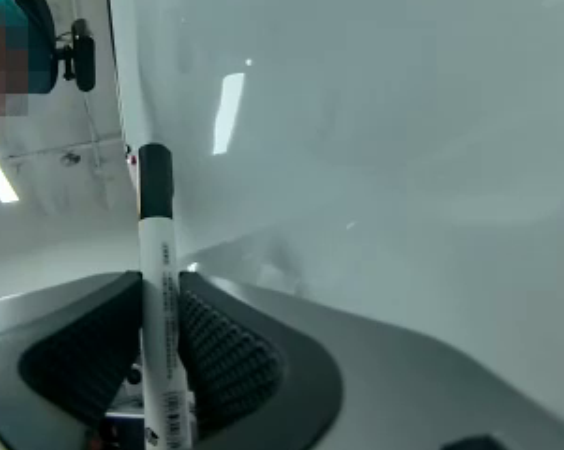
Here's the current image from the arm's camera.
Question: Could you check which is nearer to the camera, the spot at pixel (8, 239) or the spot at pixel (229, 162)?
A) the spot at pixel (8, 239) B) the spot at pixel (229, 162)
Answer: B) the spot at pixel (229, 162)

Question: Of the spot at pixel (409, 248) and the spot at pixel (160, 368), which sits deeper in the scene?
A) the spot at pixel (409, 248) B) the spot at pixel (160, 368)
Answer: B) the spot at pixel (160, 368)

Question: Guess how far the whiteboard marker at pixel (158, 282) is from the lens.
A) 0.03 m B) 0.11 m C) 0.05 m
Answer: B) 0.11 m

